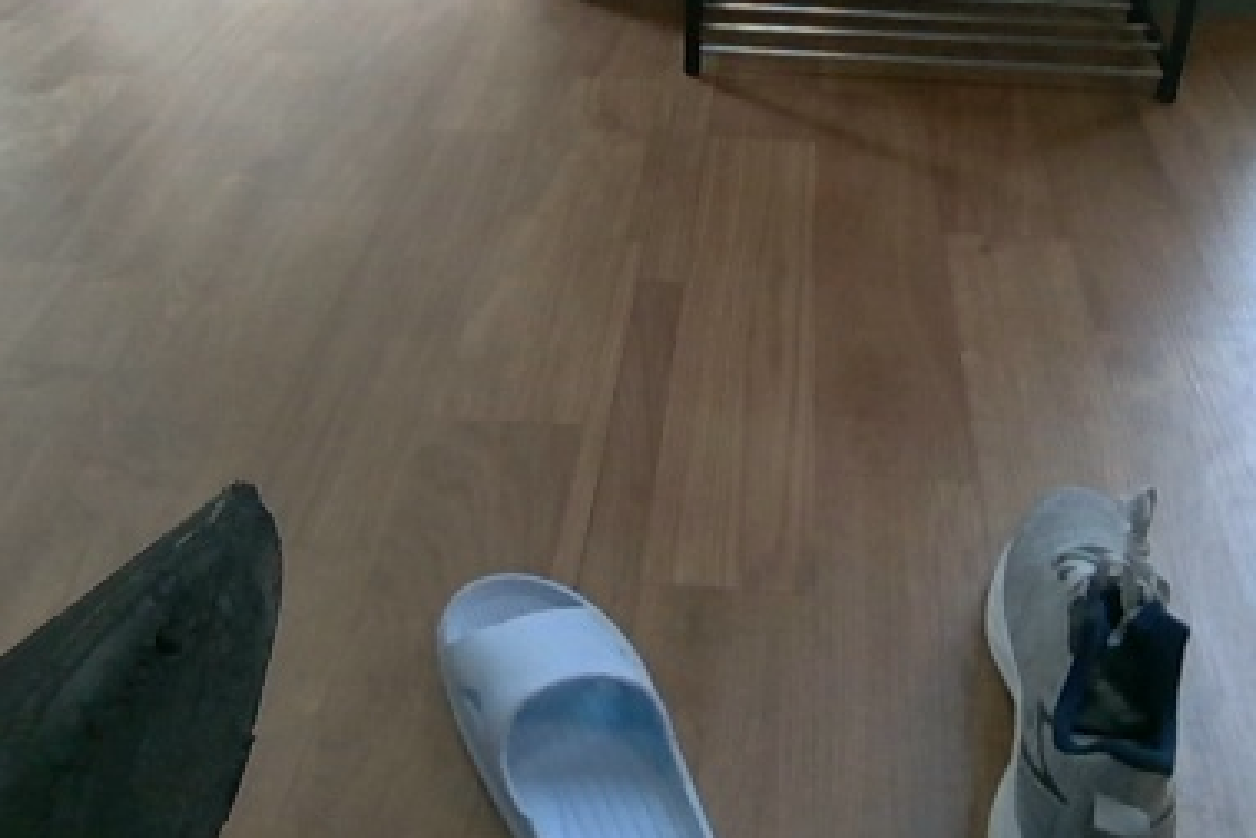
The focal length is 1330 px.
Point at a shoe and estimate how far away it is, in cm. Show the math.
Pixel: (1088, 647)
Edge pixels: (1014, 721), (1173, 728)
Span in the image = √((1173 − 1014)² + (728 − 721)²) = 159 px
Physical span ≈ 7.2 cm
Depth = focal length × physical span / span in the image = 1330 × 7.2 / 159 = 60.2 cm
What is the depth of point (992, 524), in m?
0.800
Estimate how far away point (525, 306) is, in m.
0.996
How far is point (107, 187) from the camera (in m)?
1.148
